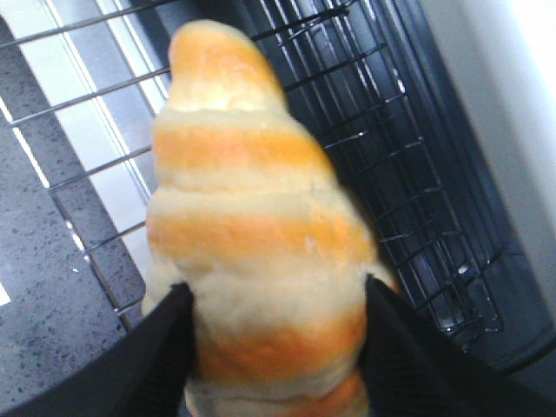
Check: the spot at (246, 287) nearer than 20 centimeters to camera? Reply YES or NO.
YES.

Check: the spot at (290, 264) nearer than 5 centimeters to camera? Reply YES or NO.
NO.

Check: the spot at (539, 381) nearer than 10 centimeters to camera? Reply YES or NO.
NO.

Check: the spot at (532, 59) nearer than 20 centimeters to camera? Reply YES or NO.
YES.

Check: the spot at (337, 256) nearer than 7 centimeters to camera? Reply YES or NO.
NO.

Check: the spot at (522, 329) nearer than 10 centimeters to camera? Reply YES or NO.
NO.

What's the range from the camera to the spot at (198, 208)? Roughly is fine.
It's roughly 11 centimeters from the lens.

How far is the spot at (290, 264) located from the spot at (522, 329)? Roughly is fine.
Best guess: 17 centimeters.

